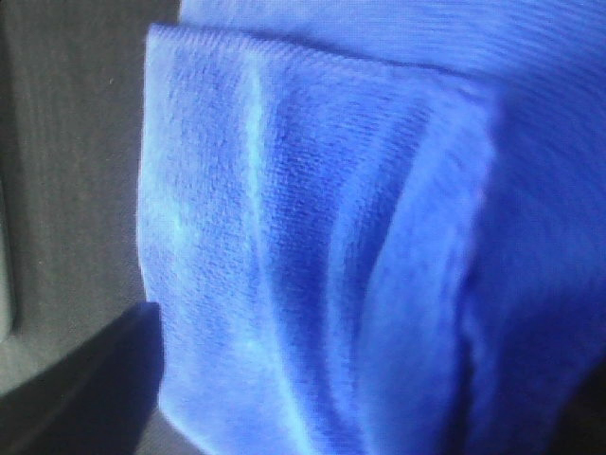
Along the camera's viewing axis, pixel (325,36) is 129 millimeters out.
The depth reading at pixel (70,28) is 221 millimeters.
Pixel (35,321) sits 346 millimeters from the camera.
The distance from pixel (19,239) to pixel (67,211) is 93 millimeters.
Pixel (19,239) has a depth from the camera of 332 millimeters.
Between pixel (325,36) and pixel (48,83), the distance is 185 millimeters.
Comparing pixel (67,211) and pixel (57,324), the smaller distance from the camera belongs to pixel (67,211).
